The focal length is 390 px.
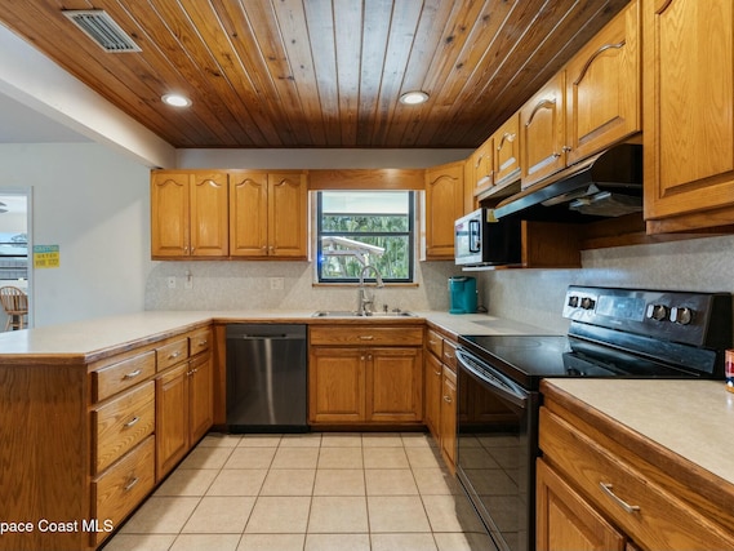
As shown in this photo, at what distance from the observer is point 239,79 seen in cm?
224

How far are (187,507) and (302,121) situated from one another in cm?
258

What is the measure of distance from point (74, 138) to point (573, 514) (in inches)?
169

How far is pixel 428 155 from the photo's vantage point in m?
3.57

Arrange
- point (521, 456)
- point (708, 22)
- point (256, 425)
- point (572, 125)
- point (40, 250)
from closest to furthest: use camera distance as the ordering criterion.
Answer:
point (708, 22), point (521, 456), point (572, 125), point (256, 425), point (40, 250)

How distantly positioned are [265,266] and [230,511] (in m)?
2.02

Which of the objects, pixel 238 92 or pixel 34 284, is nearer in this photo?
pixel 238 92

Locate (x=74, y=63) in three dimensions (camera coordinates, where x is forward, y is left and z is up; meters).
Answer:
(2.03, 1.58, 1.14)

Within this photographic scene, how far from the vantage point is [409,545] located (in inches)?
68.4

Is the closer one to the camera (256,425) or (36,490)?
(36,490)

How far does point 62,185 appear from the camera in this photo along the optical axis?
343 cm

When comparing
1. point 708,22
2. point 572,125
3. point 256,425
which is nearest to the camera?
point 708,22

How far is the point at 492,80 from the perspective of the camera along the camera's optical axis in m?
2.33

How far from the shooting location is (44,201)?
11.2ft

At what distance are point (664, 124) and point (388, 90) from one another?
1644 mm

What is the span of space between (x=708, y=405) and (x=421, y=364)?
2022 mm

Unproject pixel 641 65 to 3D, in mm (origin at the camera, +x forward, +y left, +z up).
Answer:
(1234, -845, 649)

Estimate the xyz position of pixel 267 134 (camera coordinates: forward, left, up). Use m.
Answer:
(3.17, 0.82, 1.16)

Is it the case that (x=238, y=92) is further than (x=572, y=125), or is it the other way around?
(x=238, y=92)

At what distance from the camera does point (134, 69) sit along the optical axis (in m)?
2.10

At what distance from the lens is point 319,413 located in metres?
2.90

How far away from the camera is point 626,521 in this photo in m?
0.83

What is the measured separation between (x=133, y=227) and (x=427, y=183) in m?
2.65
